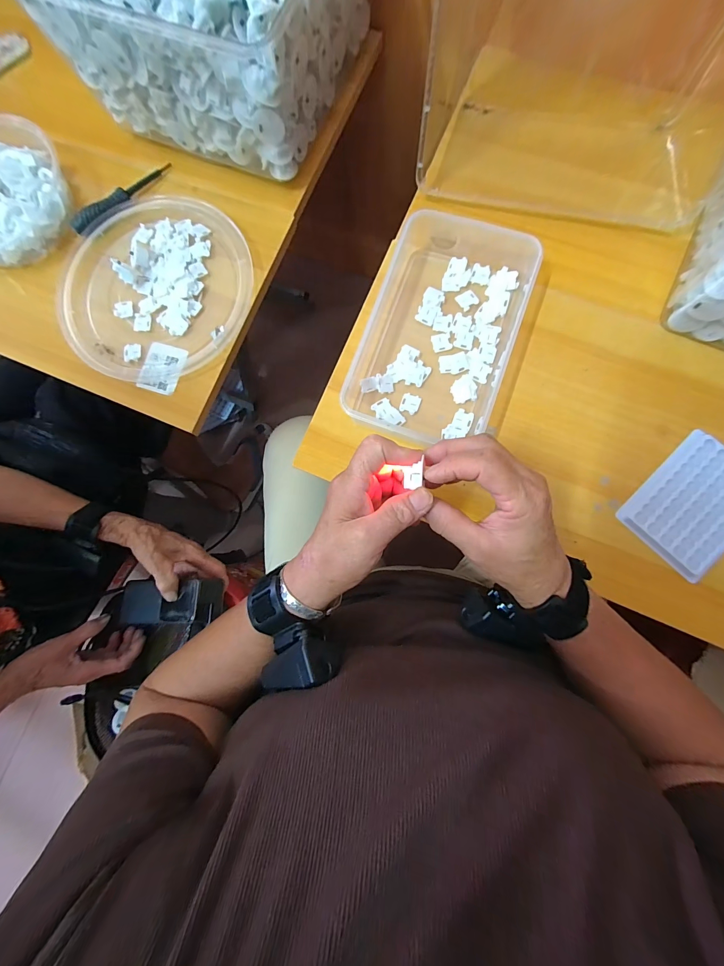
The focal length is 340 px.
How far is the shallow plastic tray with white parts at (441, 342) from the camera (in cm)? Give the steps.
Opposite edges: (476, 220), (403, 441)
True size across the line of sight ≈ 25.1 cm
Size in pixels = √((476 - 403)² + (441 - 220)²) = 233 px
Depth = focal length · true size / size in pixels = 340 · 25.1 / 233 = 36.6 cm
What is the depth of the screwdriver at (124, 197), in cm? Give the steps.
Opposite edges: (73, 230), (169, 163)
True size across the line of sight ≈ 14.8 cm
Size in pixels = √((169 - 73)² + (230 - 163)²) = 117 px
Depth = focal length · true size / size in pixels = 340 · 14.8 / 117 = 43.0 cm
